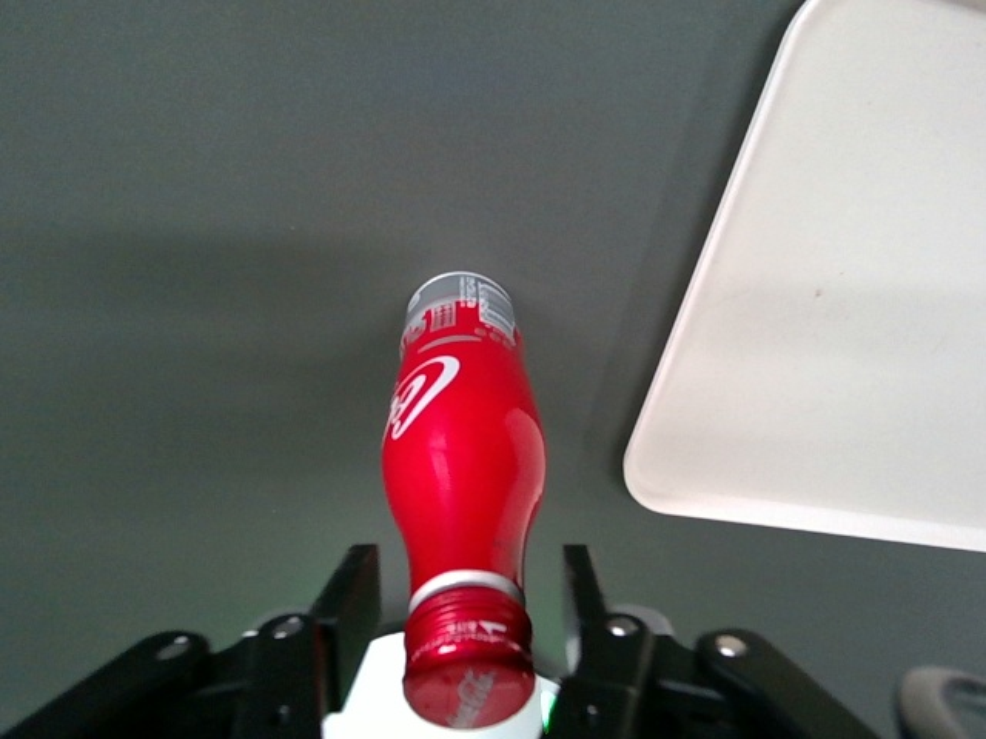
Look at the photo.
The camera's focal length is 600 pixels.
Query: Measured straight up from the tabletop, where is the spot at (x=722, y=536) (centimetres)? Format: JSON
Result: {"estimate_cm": 0.0}
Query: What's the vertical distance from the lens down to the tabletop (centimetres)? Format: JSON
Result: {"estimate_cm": 25.9}
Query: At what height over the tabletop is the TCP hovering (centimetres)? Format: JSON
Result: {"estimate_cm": 14.7}
